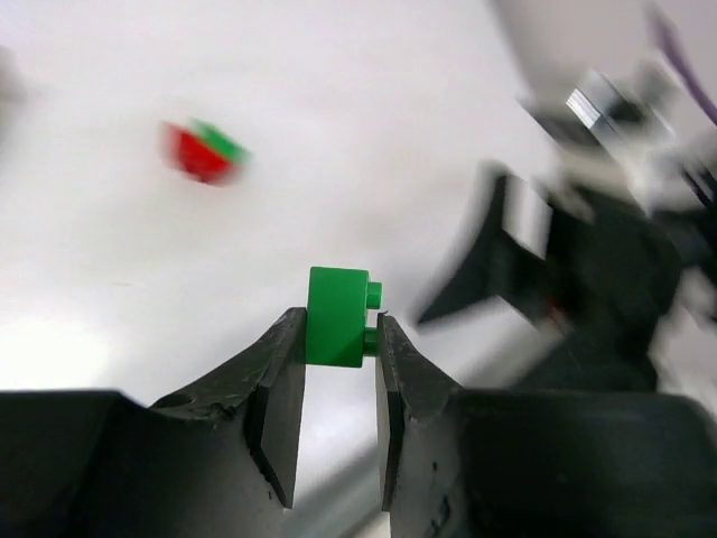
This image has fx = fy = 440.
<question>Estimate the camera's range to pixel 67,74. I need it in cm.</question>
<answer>It's 37.5 centimetres away.</answer>
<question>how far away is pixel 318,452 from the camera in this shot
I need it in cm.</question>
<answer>I'd say 41.8 centimetres.</answer>
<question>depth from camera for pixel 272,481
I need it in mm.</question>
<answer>Pixel 272,481 sits about 87 millimetres away.</answer>
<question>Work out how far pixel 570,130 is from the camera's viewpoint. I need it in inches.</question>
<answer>9.7 inches.</answer>
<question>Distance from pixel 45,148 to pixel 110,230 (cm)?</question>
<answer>I'd say 8.2 centimetres.</answer>
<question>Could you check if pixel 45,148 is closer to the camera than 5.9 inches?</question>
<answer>nope</answer>
